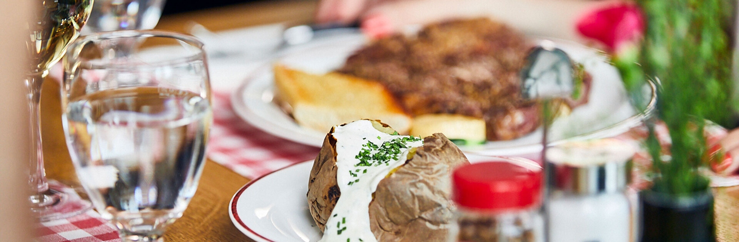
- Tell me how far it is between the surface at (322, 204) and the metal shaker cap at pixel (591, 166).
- About 0.149 m, straight-line.
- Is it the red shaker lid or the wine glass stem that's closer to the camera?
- It's the red shaker lid.
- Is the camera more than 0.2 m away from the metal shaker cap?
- yes
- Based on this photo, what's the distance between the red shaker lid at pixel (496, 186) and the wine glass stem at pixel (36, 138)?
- My estimate is 0.308 m.
